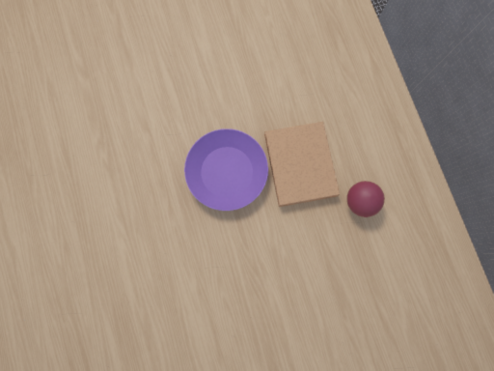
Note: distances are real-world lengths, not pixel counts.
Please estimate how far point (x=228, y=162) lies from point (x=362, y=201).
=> 16.7 centimetres
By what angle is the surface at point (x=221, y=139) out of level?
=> 44 degrees
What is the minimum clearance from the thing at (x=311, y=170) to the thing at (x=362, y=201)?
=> 0.8 centimetres
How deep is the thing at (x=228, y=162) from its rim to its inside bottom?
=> 1.7 centimetres
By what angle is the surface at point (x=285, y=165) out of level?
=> 0 degrees
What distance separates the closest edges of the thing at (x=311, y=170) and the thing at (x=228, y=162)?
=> 0.6 centimetres
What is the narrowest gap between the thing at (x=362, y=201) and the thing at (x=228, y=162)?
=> 9.7 centimetres
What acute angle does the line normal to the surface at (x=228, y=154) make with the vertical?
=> 0 degrees
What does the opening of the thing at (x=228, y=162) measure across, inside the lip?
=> 9.8 centimetres
